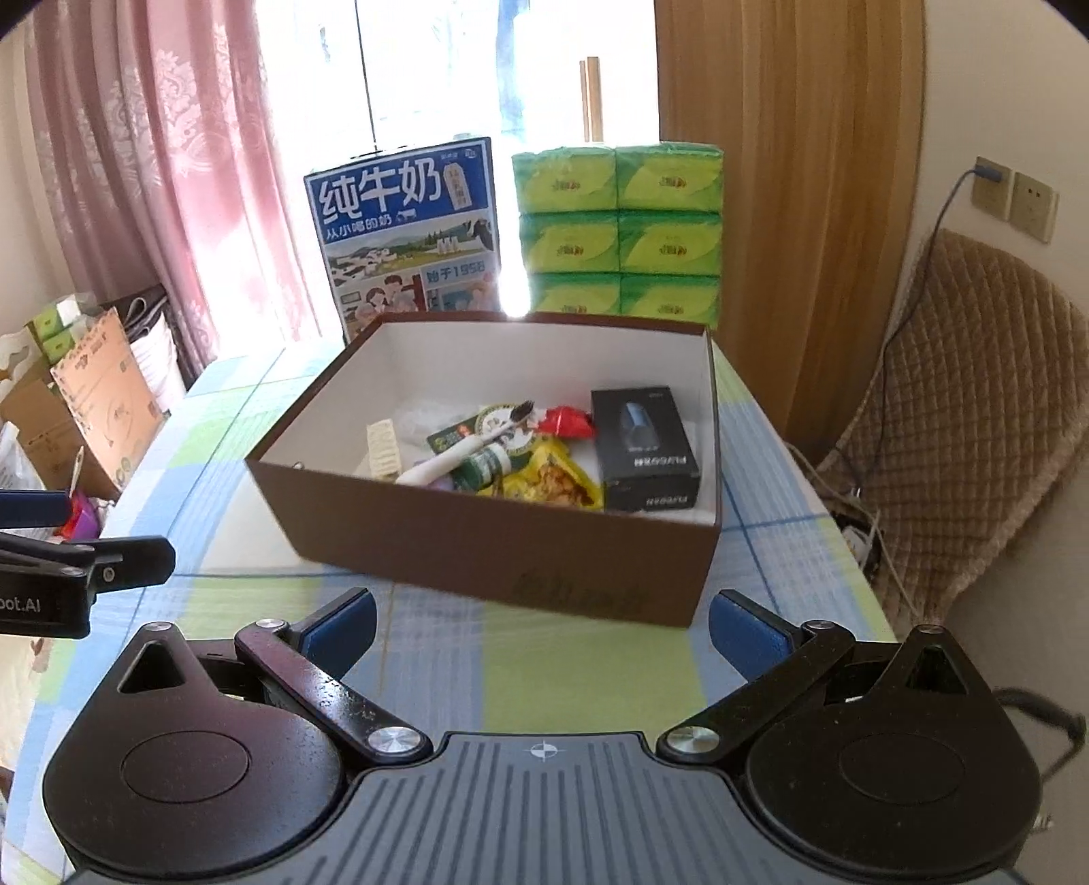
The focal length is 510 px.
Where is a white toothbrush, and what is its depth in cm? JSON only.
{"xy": [444, 462], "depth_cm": 44.8}
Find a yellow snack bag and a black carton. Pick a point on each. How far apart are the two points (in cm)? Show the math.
Yellow snack bag: pixel (550, 477), depth ≈ 45.1 cm
Black carton: pixel (644, 453), depth ≈ 42.7 cm
Gap in the image plane ≈ 8.3 cm
Depth gap = 45.1 - 42.7 = 2.4 cm
Straight-line distance = √(gap in the image plane² + depth gap²) = √(8.3² + 2.4²) = 8.6 cm
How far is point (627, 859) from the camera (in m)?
0.038
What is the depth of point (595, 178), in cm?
55.3
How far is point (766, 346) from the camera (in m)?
0.840
